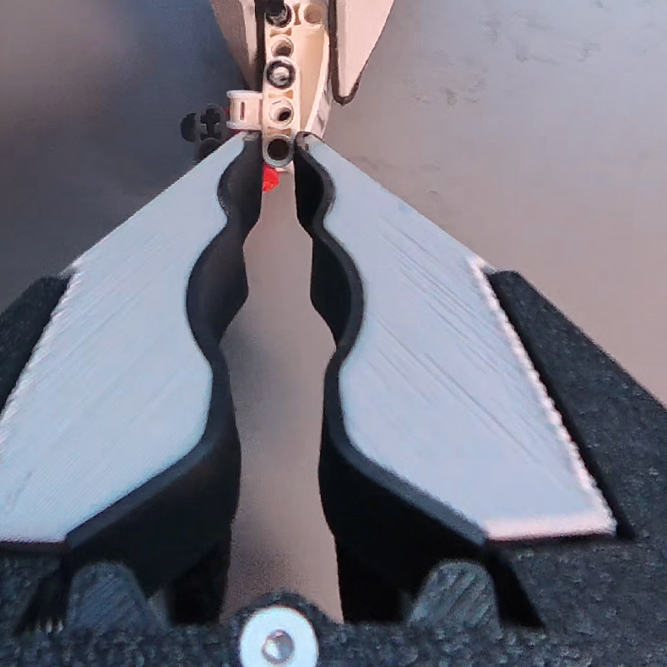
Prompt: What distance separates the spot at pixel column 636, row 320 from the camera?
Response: 18.4 cm.

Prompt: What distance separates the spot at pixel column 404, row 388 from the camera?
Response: 8.2 cm.

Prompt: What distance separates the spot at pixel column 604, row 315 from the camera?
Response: 18.4 cm.

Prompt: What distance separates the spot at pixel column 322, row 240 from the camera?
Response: 10.3 cm.

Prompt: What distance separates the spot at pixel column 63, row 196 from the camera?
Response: 18.8 cm.

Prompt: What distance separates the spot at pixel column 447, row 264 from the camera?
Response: 9.9 cm.

